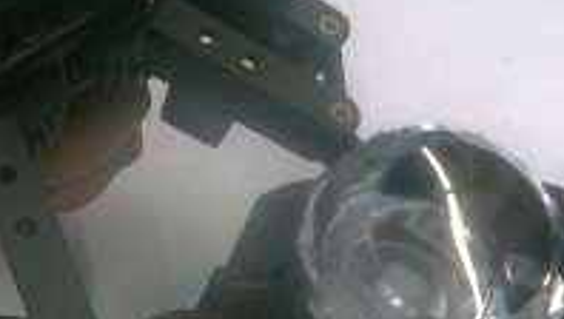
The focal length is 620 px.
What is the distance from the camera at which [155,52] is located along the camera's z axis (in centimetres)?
15.5

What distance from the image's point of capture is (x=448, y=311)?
0.232 feet

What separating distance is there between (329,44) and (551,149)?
6.68 inches

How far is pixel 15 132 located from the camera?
13.8 centimetres

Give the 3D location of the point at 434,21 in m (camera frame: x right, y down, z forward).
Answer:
(0.091, -0.082, 0.367)

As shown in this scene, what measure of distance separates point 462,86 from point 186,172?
0.488 feet

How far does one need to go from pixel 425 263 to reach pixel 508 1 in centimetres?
35.5

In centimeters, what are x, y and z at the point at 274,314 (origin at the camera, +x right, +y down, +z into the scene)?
(-0.1, 1.9, 7.4)

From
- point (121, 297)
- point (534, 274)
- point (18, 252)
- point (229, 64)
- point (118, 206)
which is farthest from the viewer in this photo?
point (118, 206)

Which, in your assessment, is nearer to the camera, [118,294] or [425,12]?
[118,294]

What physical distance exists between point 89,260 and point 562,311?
202 mm

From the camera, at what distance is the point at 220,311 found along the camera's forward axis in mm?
74

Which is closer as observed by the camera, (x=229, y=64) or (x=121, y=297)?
(x=229, y=64)

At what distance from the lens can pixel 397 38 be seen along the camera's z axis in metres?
0.353

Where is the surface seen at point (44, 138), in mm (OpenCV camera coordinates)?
(-52, -4, 147)

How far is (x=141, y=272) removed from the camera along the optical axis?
0.240m

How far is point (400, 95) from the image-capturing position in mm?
316

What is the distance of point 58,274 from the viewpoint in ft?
0.417

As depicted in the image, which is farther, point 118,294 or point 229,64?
point 118,294

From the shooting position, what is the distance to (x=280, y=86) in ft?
0.487

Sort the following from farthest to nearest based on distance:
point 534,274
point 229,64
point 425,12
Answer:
point 425,12 > point 229,64 > point 534,274

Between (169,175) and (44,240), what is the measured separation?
0.148 metres
